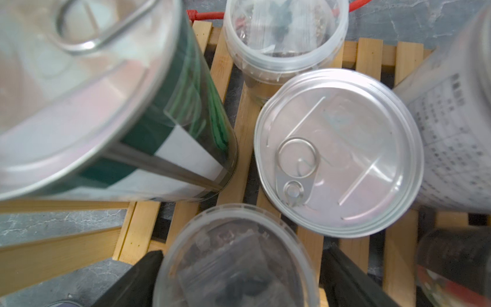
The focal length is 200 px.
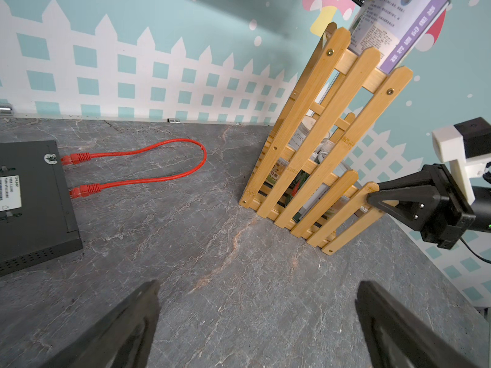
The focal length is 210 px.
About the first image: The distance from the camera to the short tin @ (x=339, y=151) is 10 centimetres.
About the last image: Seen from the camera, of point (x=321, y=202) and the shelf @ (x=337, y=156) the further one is point (x=321, y=202).
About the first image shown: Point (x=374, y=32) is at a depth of 20 centimetres.
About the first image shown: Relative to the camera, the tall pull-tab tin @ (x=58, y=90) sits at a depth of 5 centimetres.
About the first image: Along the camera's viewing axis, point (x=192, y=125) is 7 centimetres out.
